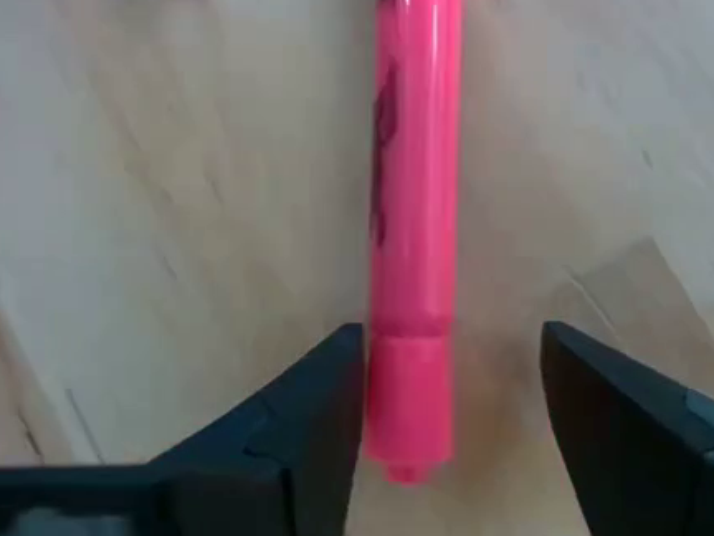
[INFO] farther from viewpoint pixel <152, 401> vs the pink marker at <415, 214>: Pixel <152, 401>.
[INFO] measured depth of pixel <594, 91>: 4.5 in.
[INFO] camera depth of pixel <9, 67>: 5.4 in.
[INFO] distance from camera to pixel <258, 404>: 2.8 in.
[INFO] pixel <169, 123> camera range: 5.1 in.
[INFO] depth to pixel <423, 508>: 4.6 in.
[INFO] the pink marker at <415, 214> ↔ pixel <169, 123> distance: 2.6 in.
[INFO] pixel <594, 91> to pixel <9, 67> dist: 5.5 in.
